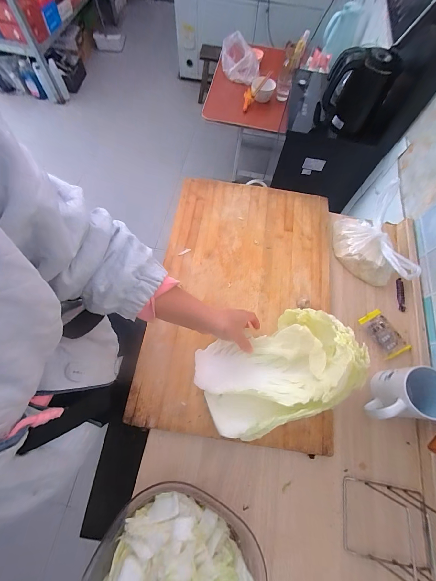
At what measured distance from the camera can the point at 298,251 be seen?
56.3 centimetres

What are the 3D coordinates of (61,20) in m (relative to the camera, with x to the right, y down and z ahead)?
(-0.988, -1.706, 1.580)

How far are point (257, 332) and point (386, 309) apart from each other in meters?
0.30

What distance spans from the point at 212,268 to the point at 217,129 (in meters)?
1.66

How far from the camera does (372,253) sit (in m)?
0.54

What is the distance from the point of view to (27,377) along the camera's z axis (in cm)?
20.2

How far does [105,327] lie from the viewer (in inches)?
17.58

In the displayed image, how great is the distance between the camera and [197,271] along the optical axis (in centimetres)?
54.0

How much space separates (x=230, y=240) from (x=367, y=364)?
1.171ft

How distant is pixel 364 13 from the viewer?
4.107 ft

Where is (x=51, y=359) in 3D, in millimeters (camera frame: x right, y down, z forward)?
(-218, 91, 330)

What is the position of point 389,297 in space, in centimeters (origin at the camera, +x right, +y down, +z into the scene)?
(38.0, 1.5, 55.7)

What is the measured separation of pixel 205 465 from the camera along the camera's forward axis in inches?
16.83

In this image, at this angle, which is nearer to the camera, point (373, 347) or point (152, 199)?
point (373, 347)

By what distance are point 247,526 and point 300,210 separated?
1.980 ft

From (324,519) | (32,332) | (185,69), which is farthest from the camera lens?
(185,69)

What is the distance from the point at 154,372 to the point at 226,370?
0.13 metres

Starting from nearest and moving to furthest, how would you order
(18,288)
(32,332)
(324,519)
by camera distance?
(18,288), (32,332), (324,519)

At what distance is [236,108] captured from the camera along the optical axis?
1189 mm

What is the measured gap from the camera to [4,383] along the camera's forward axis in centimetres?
18.6

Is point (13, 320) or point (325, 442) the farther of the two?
point (325, 442)

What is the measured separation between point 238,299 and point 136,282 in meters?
0.26
